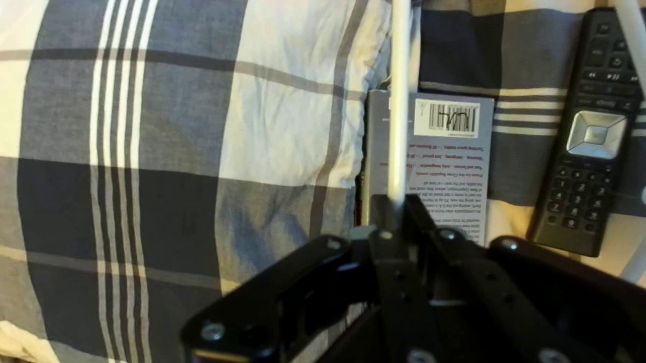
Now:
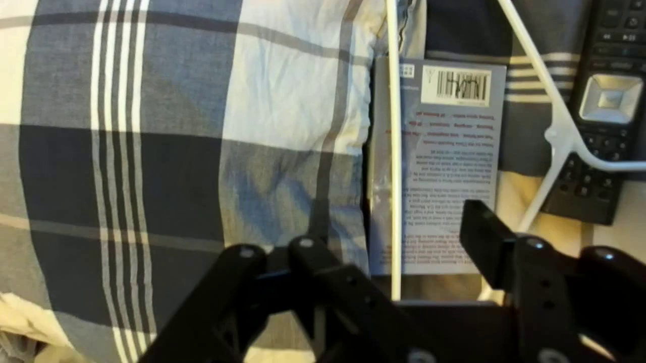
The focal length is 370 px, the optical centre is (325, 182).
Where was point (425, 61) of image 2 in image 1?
[418, 94]
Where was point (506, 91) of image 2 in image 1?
[495, 122]
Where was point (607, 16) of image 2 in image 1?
[592, 55]
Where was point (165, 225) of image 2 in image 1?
[162, 259]
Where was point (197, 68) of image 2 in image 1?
[194, 107]
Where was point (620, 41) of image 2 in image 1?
[604, 79]
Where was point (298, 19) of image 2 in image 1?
[293, 56]
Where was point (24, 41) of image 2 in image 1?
[23, 75]
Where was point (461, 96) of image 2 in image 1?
[452, 128]
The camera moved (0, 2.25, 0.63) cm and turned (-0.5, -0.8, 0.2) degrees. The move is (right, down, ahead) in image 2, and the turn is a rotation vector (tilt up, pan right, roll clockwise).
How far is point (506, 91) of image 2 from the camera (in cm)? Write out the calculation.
In image 1: (495, 122)
Lens distortion: small
With the camera's turn undone = (495, 122) rotated by (0.5, 0.8, -0.2) degrees = (501, 118)
Parallax in y = 118 - 91 = 27 px
Pixels from centre = 118 - 182 = -64 px
Depth = (focal length × move down - pixels from centre × move ahead) / parallax = (370 × 2.25 - (-64) × 0.63) / 27 = (832.5 - (-40.32)) / 27 = 872.82 / 27 = 32.3 cm
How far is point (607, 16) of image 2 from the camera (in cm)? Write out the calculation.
In image 1: (592, 55)
Lens distortion: small
With the camera's turn undone = (592, 55) rotated by (0.5, 0.8, -0.2) degrees = (600, 49)
Parallax in y = 49 - 16 = 33 px
Pixels from centre = 49 - 182 = -133 px
Depth = (focal length × move down - pixels from centre × move ahead) / parallax = (370 × 2.25 - (-133) × 0.63) / 33 = (832.5 - (-83.79)) / 33 = 916.29 / 33 = 27.8 cm
